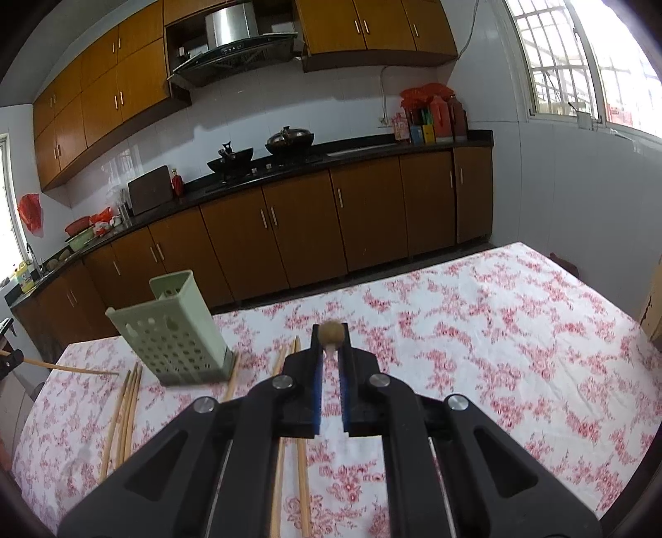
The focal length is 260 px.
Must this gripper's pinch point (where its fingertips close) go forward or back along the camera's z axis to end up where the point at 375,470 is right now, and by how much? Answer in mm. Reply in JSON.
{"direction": "forward", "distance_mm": 45}

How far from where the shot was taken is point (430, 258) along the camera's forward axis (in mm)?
1704

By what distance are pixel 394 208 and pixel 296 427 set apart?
153.5cm

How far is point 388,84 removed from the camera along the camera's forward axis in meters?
1.599

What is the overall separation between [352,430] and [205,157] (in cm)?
206.3

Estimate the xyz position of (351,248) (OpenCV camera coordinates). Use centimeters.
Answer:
(13.2, -13.5, 155.9)

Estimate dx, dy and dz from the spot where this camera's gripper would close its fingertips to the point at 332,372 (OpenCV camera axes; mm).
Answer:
(1, 89, 164)

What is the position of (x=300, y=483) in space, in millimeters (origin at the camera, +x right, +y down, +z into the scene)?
(-27, 193, 168)

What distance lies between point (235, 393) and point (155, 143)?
2122mm

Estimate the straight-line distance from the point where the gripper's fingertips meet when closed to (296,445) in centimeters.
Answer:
16.7

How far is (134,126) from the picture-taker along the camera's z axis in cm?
125.8

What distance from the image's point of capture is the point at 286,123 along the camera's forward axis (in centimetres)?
164.9

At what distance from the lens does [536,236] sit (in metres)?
1.217

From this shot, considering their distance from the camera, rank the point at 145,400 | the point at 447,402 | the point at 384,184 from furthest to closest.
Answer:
1. the point at 384,184
2. the point at 145,400
3. the point at 447,402

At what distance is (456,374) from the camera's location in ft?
0.819

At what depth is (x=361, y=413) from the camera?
0.067m

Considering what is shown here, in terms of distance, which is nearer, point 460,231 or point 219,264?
point 219,264

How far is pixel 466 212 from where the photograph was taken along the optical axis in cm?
155.8

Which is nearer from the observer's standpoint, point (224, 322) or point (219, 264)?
point (224, 322)

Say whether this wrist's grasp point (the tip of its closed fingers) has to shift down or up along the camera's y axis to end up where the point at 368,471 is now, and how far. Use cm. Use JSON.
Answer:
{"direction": "down", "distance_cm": 14.5}

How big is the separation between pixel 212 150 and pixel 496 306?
1991 millimetres

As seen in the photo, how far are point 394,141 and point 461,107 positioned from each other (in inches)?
24.74

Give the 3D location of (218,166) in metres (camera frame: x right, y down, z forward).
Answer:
(-0.693, -0.645, 1.378)

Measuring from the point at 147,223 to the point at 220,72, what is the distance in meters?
1.156

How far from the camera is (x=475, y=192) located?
149.7 centimetres

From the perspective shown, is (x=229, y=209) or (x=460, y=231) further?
(x=460, y=231)

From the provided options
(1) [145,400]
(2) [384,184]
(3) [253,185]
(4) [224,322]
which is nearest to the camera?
(1) [145,400]
